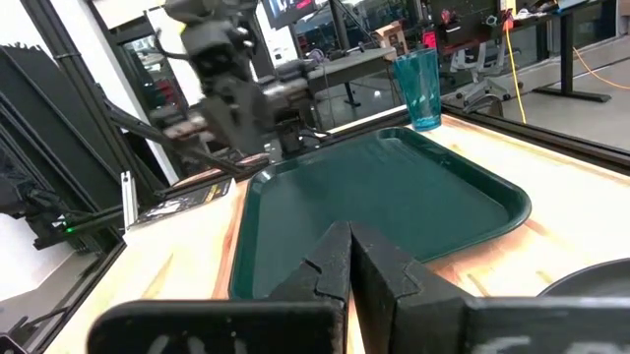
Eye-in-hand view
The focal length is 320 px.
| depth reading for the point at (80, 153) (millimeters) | 2107 |
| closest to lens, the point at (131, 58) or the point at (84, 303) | point at (84, 303) |
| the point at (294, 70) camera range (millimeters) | 368 |
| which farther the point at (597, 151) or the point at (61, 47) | point at (61, 47) |
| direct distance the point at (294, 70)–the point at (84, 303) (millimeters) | 443 |
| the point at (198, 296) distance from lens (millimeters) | 396 |
